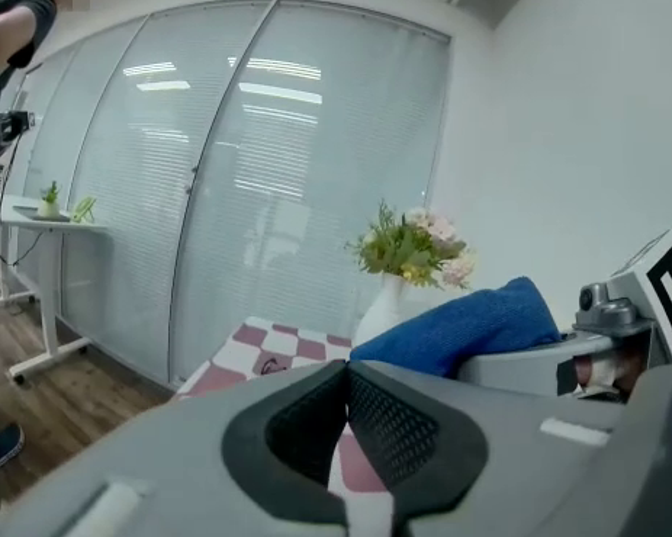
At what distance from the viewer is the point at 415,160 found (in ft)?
2.982

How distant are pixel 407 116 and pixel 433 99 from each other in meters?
0.202

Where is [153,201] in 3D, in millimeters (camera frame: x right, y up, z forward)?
(-917, 323, 887)

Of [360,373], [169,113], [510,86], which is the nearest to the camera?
[360,373]

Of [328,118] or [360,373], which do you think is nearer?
[360,373]

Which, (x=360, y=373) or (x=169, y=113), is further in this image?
(x=169, y=113)

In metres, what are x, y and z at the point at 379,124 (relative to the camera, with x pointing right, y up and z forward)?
(0.200, 0.674, 0.887)

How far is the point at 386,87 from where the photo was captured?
2.835ft

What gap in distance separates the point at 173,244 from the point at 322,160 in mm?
807

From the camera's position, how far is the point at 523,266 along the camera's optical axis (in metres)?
0.576

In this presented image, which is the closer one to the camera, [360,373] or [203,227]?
[360,373]

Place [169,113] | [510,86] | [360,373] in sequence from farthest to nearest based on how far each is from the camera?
1. [169,113]
2. [510,86]
3. [360,373]

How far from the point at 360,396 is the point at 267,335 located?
1.387 feet

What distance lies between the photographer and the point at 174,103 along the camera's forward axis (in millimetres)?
831

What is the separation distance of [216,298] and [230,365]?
731mm

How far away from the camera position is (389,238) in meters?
0.434

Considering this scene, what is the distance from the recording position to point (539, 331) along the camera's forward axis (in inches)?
4.20

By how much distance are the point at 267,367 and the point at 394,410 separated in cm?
33.8

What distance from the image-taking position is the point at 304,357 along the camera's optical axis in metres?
0.423

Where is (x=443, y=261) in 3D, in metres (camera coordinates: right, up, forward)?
(0.196, 0.010, 0.374)

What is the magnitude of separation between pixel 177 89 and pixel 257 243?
100.1 centimetres

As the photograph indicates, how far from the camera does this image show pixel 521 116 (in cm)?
61.2

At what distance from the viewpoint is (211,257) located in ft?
3.068
